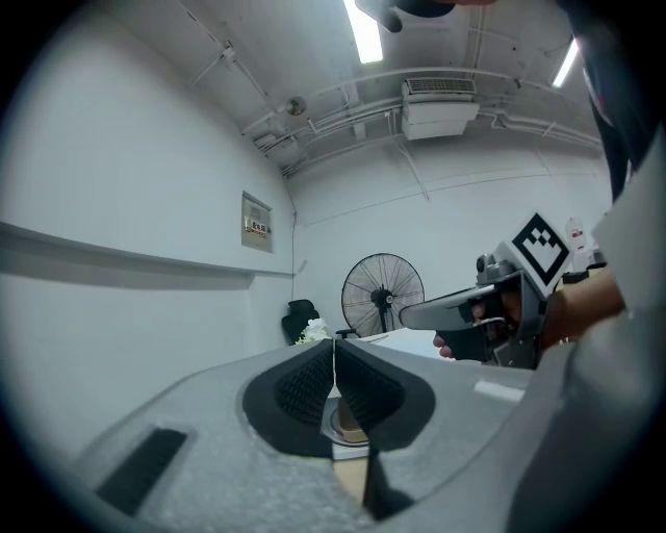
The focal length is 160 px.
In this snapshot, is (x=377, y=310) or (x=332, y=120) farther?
(x=332, y=120)

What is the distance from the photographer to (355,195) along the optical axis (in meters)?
1.924

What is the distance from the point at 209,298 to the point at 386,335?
1.141 metres

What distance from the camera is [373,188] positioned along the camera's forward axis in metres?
1.869

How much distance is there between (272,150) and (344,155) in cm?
100.5

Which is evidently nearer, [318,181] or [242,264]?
[242,264]

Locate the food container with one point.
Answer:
[349,423]

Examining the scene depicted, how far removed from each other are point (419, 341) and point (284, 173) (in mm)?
2510

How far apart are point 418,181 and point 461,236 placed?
85.6 cm

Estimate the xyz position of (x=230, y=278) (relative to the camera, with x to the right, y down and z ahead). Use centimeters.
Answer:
(-82.7, 12.2, 114.6)

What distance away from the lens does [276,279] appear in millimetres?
1615

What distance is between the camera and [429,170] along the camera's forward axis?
66.59 inches

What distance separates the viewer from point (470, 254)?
4.807 ft

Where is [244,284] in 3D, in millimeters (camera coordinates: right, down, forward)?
(-775, 187, 1269)

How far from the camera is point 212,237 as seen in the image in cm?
92.1

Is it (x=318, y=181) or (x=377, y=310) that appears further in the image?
(x=318, y=181)

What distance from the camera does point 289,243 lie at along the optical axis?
1.939 m

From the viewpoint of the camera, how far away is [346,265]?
1.853 m
